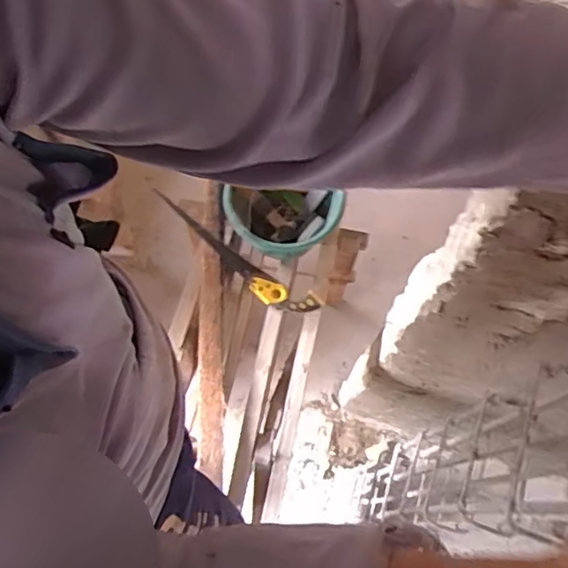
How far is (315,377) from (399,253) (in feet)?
1.873

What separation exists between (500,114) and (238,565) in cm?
27.1

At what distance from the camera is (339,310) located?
231.6 cm

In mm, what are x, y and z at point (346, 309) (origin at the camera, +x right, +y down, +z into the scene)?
(238, 96, 2323)

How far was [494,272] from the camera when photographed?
35.30 inches

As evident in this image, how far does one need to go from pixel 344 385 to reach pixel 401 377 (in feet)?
2.402

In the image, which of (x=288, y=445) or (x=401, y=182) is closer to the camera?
(x=401, y=182)

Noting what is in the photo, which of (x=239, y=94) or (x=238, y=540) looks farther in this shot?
(x=238, y=540)

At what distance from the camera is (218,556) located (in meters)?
0.348

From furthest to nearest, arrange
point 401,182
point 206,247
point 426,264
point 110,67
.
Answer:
point 206,247, point 426,264, point 401,182, point 110,67

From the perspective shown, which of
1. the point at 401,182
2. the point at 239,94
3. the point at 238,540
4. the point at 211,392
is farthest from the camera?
the point at 211,392

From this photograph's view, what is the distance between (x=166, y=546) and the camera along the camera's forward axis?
0.380 metres

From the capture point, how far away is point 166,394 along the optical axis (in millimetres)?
510

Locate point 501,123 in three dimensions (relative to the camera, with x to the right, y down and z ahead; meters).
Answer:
(0.100, -0.074, 0.279)

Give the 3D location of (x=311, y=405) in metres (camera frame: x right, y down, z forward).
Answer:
(0.100, 0.437, 2.187)

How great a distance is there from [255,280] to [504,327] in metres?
0.601

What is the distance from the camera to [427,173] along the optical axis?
0.303 meters

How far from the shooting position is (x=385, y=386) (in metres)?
1.651

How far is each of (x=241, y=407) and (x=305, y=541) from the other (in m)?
1.938

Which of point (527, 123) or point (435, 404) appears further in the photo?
point (435, 404)

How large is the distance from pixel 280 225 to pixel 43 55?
1195mm

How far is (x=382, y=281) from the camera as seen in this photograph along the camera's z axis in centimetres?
238.5

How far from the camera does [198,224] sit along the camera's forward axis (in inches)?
59.39
